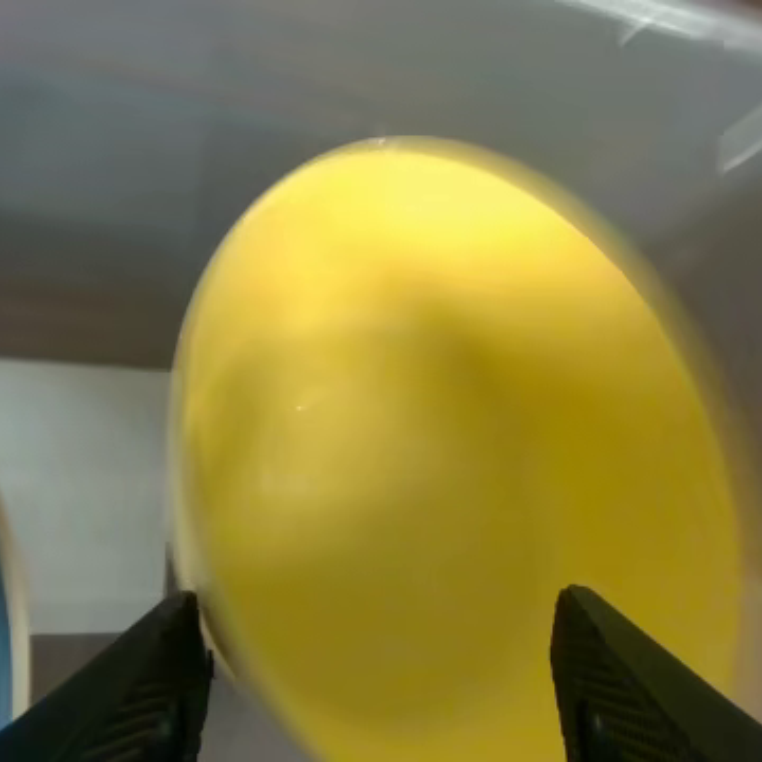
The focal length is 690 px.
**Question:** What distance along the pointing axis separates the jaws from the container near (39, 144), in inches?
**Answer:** 5.6

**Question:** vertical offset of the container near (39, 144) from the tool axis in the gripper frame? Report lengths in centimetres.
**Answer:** 4.6 up

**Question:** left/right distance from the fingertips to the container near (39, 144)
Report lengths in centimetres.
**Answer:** 10.4 left

